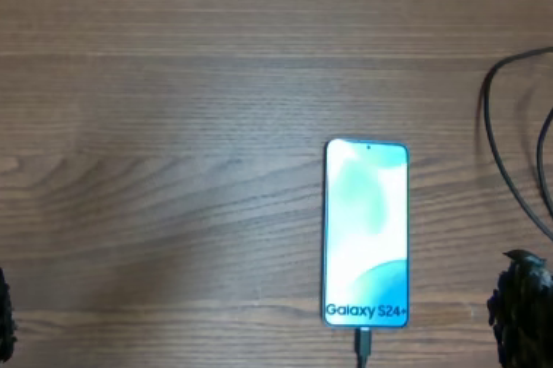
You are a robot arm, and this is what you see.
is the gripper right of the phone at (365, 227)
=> no
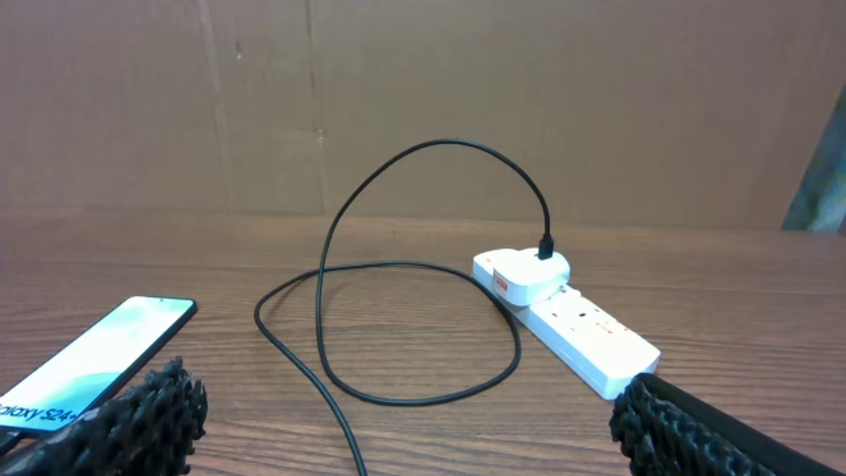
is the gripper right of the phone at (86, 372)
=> yes
